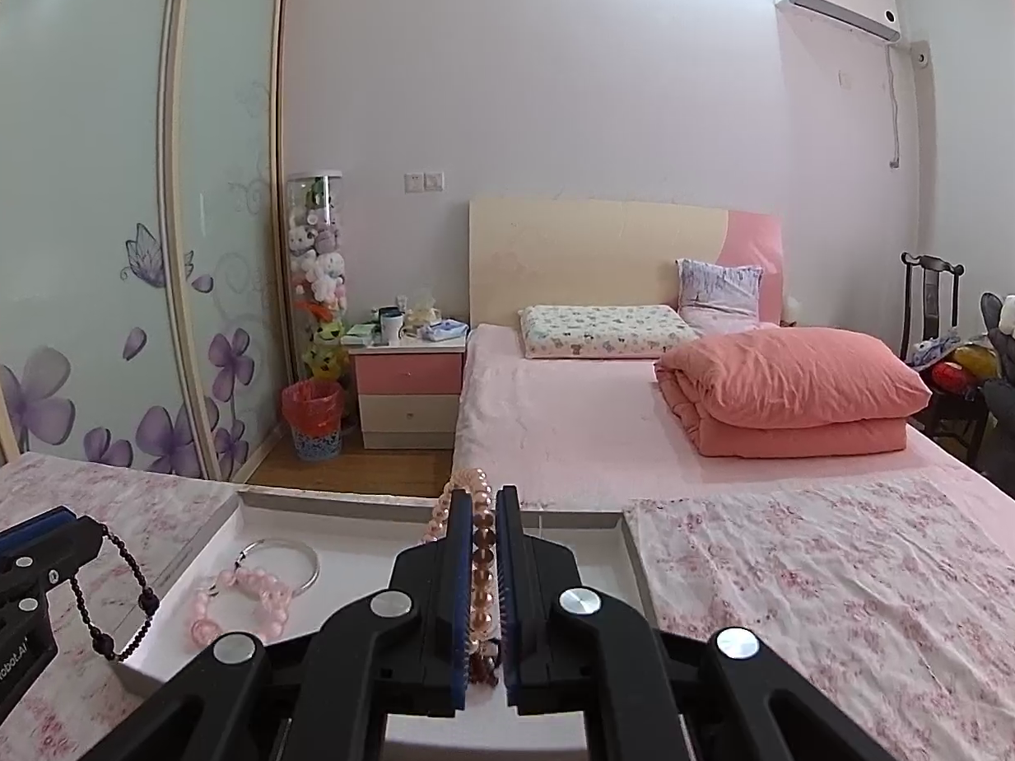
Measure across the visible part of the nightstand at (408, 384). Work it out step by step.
True size ≈ 45.8 cm
Opposite edges: (406, 340), (412, 448)
Apparent size = √((412 − 406)² + (448 − 340)²) = 108 px
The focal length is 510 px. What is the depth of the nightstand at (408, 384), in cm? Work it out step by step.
Depth = focal length × true size / apparent size = 510 × 45.8 / 108 = 216.3 cm
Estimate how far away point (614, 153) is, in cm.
206.3
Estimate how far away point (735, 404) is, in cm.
104.5
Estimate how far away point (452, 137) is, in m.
2.062
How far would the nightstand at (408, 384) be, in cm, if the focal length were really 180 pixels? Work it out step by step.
Depth = focal length × true size / apparent size = 180 × 45.8 / 108 = 76.3 cm
